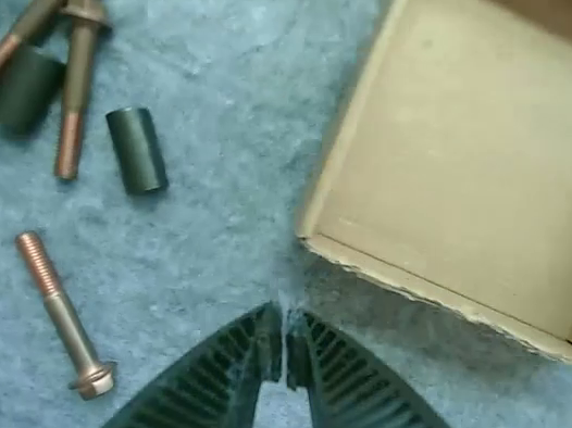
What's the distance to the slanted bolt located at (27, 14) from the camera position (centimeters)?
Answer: 20.6 cm
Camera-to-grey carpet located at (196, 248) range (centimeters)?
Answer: 22.1 cm
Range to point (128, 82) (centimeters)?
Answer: 21.6 cm
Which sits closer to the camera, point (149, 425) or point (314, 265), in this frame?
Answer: Point (149, 425)
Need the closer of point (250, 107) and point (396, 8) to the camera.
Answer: Point (396, 8)
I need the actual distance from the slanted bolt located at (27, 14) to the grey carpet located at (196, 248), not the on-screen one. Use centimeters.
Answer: 11.5 cm
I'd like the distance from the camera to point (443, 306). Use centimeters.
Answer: 17.5 cm
